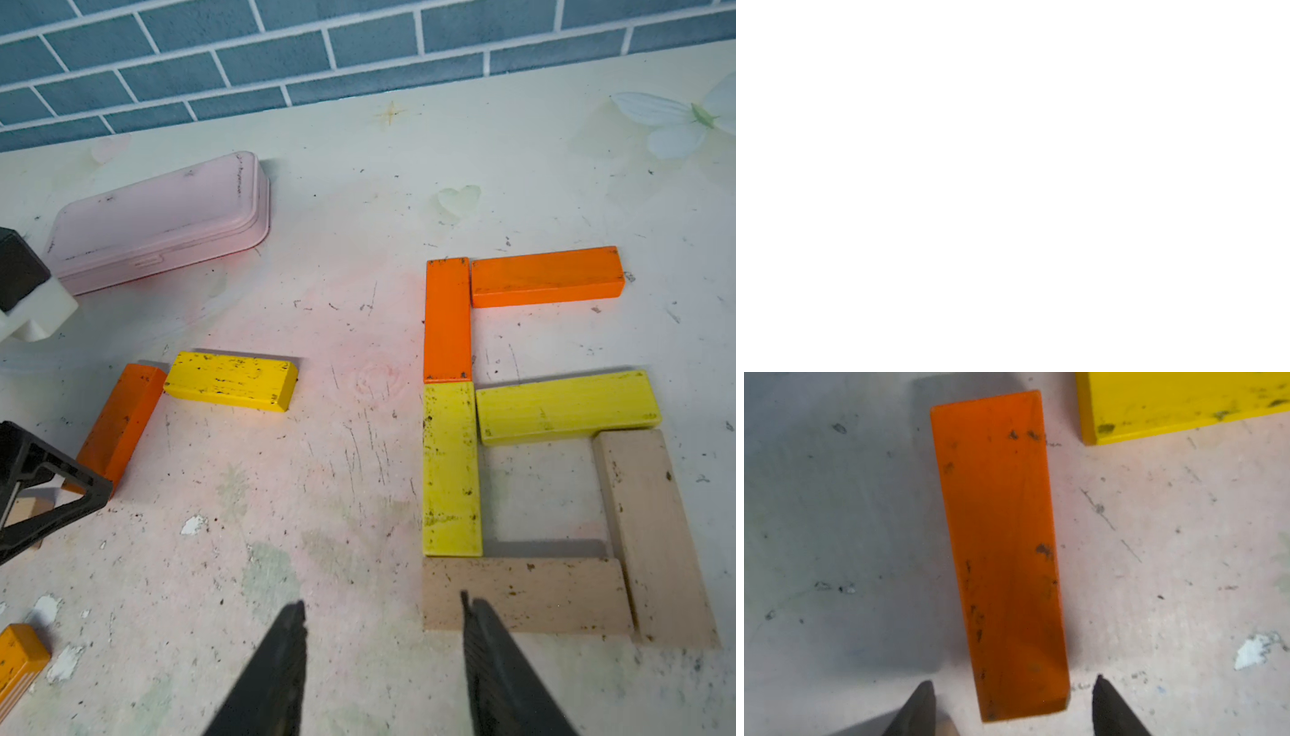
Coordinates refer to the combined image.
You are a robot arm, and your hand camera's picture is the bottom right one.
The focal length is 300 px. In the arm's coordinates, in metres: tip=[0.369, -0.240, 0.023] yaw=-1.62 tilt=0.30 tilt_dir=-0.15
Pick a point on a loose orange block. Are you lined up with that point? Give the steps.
Loose orange block: at (1002, 553)
Going straight down, the gripper lands at: (1013, 684)
Error right in the picture ≈ -0.003 m
Error up in the picture ≈ 0.043 m
Picture right, in the arm's axes = (cos(yaw), sin(yaw)) = (cos(-1.62), sin(-1.62)) = (-0.049, -0.999)
Picture up, in the arm's axes = (-sin(yaw), cos(yaw)) = (0.999, -0.049)
Move = error right × picture right + error up × picture up = -0.003 × (-0.049, -0.999) + 0.043 × (0.999, -0.049) = (0.043, 0.001) m
New position = tip + move = (0.369, -0.240) + (0.043, 0.001) = (0.412, -0.239) m
Distance to move = √(0.043² + 0.001²) = 0.043 m
Lined up (within 0.02 m)? 0.043 ≥ 0.02, so no
